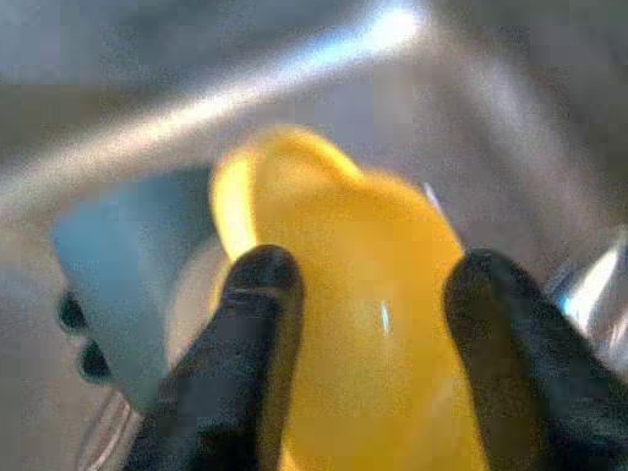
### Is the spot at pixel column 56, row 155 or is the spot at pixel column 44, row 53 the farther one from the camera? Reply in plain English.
The spot at pixel column 56, row 155 is more distant.

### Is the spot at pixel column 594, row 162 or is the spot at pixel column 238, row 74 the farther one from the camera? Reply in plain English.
The spot at pixel column 238, row 74 is more distant.

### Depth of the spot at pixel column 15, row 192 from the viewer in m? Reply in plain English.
0.282 m or so.

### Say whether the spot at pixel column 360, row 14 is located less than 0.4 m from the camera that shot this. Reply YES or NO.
YES.

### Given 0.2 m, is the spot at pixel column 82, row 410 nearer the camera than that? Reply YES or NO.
NO.

